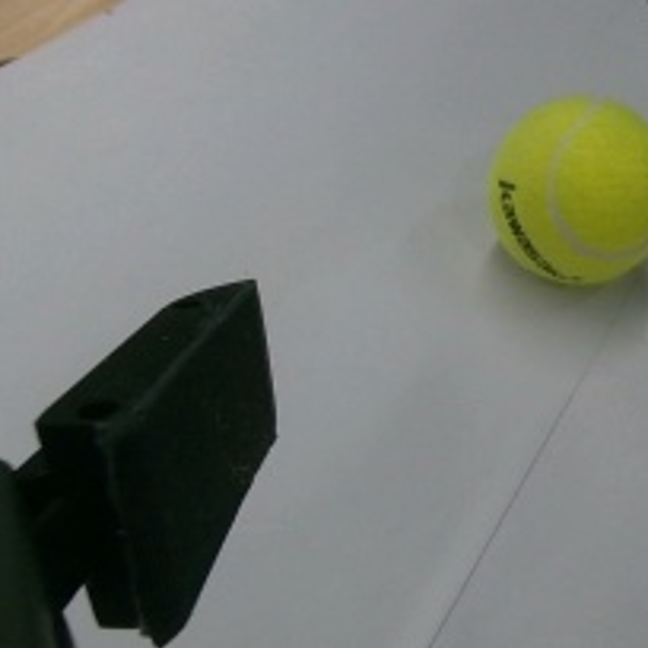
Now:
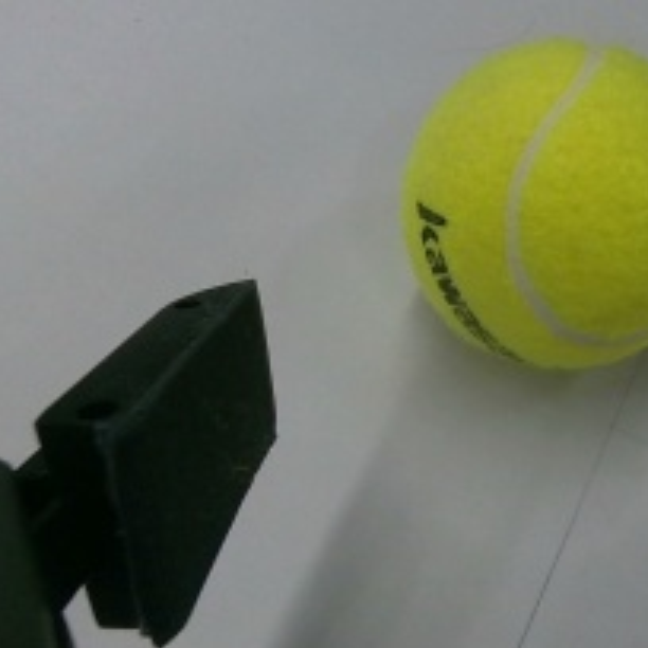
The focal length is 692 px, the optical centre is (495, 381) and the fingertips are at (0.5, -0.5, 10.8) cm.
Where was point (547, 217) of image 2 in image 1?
[568, 179]
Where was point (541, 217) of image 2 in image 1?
[565, 179]
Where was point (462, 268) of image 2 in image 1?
[523, 211]
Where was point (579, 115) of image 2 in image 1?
[586, 129]
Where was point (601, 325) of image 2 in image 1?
[599, 241]
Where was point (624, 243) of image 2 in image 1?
[609, 194]
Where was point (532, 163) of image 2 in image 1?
[561, 153]
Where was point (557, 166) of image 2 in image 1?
[574, 154]
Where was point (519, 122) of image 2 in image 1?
[554, 133]
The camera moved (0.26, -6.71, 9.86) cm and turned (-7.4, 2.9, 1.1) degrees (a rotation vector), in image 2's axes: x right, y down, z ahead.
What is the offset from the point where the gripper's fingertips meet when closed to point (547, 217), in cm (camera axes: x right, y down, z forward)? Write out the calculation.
In image 1: (568, 179)
Lens distortion: small
Without the rotation = (568, 179) rotated by (7.4, -2.9, -1.1) degrees = (530, 78)
Disparity in y = 78 − 217 = -139 px
Pixels from centre = 78 − 381 = -303 px
Depth = (focal length × move down − pixels from centre × move ahead) ÷ disparity = (692 × (-6.71) − (-303) × 9.86) ÷ (-139) = (-4643.32 − (-2987.58)) ÷ (-139) = -1655.74 ÷ (-139) = 11.9 cm
Right of the camera = (x − centre x) × depth ÷ focal length = (547 − 495) × 11.9 ÷ 692 = 0.9 cm
Down from the camera = (y − centre y) × depth ÷ focal length = (217 − 381) × 11.9 ÷ 692 = -2.8 cm
Offset = (right, down, depth) − fingertips = (0.9, -2.8, 11.9) − (0.5, -0.5, 10.8) = (0.4, -2.3, 1.1) cm
Between the fingers? no
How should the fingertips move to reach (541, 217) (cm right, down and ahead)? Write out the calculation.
In image 1: (565, 179)
Lens distortion: small
Without the rotation = (565, 179) rotated by (7.4, -2.9, -1.1) degrees = (527, 78)
Disparity in y = 78 − 217 = -139 px
Pixels from centre = 78 − 381 = -303 px
Depth = (focal length × move down − pixels from centre × move ahead) ÷ disparity = (692 × (-6.71) − (-303) × 9.86) ÷ (-139) = (-4643.32 − (-2987.58)) ÷ (-139) = -1655.74 ÷ (-139) = 11.9 cm
Right of the camera = (x − centre x) × depth ÷ focal length = (541 − 495) × 11.9 ÷ 692 = 0.8 cm
Down from the camera = (y − centre y) × depth ÷ focal length = (217 − 381) × 11.9 ÷ 692 = -2.8 cm
Offset = (right, down, depth) − fingertips = (0.8, -2.8, 11.9) − (0.5, -0.5, 10.8) = (0.3, -2.3, 1.1) cm
Between the fingers? no
